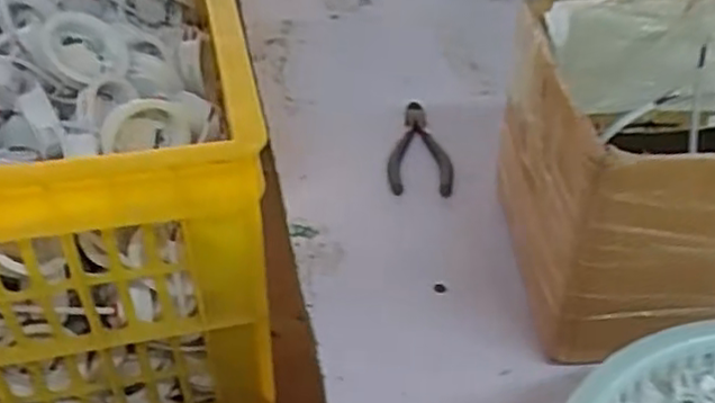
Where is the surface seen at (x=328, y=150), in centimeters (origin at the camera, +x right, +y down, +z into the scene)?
(-2.4, -4.4, 67.7)

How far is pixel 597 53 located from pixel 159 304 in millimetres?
391

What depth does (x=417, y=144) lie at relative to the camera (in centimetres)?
64.9

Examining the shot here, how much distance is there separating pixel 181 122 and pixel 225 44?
83 millimetres

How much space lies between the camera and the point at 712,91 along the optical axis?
20.25 inches

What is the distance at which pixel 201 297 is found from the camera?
62.2cm

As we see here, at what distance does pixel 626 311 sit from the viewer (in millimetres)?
421

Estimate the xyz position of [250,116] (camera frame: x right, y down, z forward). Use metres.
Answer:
(-0.077, -0.061, 0.562)

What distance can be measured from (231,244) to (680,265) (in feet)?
1.064

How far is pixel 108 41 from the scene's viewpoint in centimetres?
73.0

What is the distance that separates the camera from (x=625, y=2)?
495 millimetres

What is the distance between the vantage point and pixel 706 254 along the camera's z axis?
1.294ft

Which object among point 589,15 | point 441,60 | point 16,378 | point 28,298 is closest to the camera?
point 589,15

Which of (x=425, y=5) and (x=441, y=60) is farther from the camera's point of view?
(x=425, y=5)

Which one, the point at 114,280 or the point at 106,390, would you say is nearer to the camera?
the point at 114,280

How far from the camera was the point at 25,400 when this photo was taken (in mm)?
655

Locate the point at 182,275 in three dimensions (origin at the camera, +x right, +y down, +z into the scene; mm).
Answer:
(-139, 60, 616)

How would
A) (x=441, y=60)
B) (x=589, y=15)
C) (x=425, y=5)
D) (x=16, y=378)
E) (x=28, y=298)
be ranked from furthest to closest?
1. (x=425, y=5)
2. (x=441, y=60)
3. (x=16, y=378)
4. (x=28, y=298)
5. (x=589, y=15)

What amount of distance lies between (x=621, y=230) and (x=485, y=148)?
0.262 meters

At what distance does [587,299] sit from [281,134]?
347mm

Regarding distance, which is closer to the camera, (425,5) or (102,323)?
(102,323)

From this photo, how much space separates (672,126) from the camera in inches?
20.63

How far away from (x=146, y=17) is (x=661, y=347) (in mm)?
801
